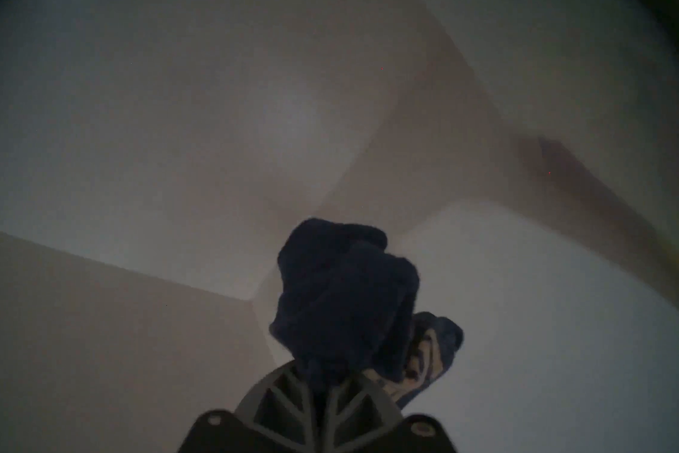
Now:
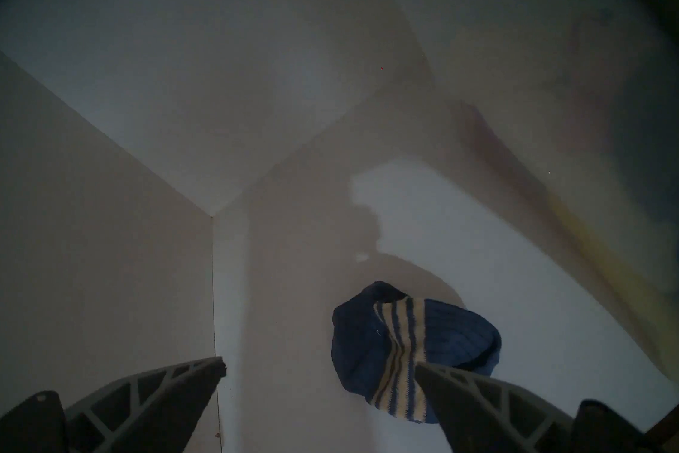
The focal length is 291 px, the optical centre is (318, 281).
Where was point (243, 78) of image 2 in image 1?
[246, 156]
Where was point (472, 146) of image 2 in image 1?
[543, 171]
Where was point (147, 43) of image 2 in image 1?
[122, 151]
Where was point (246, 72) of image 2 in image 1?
[247, 147]
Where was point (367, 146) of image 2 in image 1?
[408, 189]
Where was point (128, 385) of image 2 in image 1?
on the gripper
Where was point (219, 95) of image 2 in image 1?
[226, 182]
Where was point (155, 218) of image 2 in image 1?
[202, 338]
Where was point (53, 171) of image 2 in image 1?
[77, 346]
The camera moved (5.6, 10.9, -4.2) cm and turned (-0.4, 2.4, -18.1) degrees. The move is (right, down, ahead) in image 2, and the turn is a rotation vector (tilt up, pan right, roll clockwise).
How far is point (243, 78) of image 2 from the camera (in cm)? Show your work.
Same point in image 1: (246, 156)
Lens distortion: too large to triangulate
Depth by eye ≈ 38.0 cm
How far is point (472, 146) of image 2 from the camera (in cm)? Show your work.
Same point in image 1: (543, 171)
Lens distortion: too large to triangulate
Depth by eye ≈ 29.4 cm
